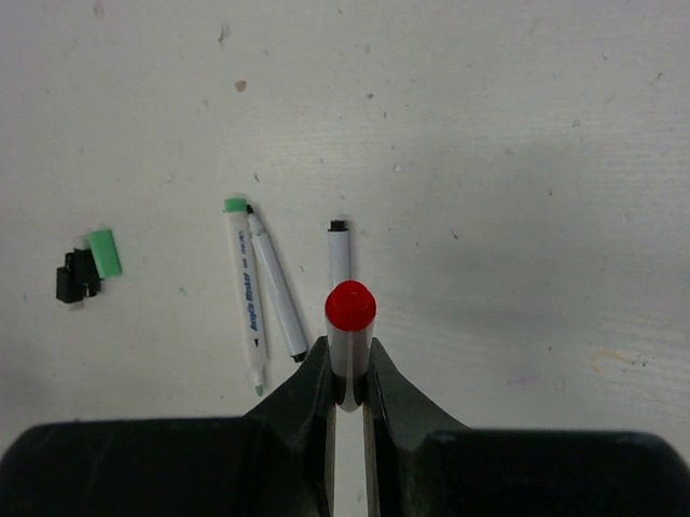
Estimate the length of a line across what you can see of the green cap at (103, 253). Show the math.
True size ≈ 3.0 cm
Edges: (98, 231), (110, 277)
Apparent size = √((110 - 98)² + (277 - 231)²) = 48 px
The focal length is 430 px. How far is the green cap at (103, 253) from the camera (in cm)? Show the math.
Distance = focal length · true size / apparent size = 430 · 3.0 / 48 = 26.9 cm
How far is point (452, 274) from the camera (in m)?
0.19
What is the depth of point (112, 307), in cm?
28.4
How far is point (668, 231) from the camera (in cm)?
16.0
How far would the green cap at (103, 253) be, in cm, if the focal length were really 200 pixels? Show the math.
Distance = focal length · true size / apparent size = 200 · 3.0 / 48 = 12.5 cm
